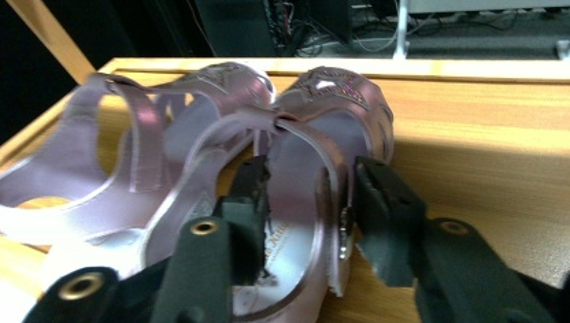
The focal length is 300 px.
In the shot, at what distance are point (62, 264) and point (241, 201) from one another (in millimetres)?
119

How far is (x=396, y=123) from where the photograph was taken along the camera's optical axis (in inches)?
7.42

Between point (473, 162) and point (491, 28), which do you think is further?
point (491, 28)

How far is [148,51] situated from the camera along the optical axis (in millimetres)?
1321

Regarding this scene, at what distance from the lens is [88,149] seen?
15.8 cm

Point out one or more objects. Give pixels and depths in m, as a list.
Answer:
- smooth wooden shelf [488,134]: 0.168 m

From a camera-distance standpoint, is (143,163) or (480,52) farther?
(480,52)

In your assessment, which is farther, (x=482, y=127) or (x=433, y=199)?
(x=482, y=127)

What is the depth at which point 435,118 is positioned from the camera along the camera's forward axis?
7.27 inches

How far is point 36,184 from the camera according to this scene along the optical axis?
141mm

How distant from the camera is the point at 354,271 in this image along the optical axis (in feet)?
0.430

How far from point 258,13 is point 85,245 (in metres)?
1.520

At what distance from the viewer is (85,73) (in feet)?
0.995

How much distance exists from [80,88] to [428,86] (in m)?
0.208

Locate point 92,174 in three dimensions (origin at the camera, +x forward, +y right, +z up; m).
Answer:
(0.163, -0.107, -0.007)

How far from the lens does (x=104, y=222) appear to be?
11.7 cm

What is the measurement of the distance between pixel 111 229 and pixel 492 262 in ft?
0.421

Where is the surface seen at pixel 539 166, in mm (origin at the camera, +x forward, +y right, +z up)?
(148, 127, -2)
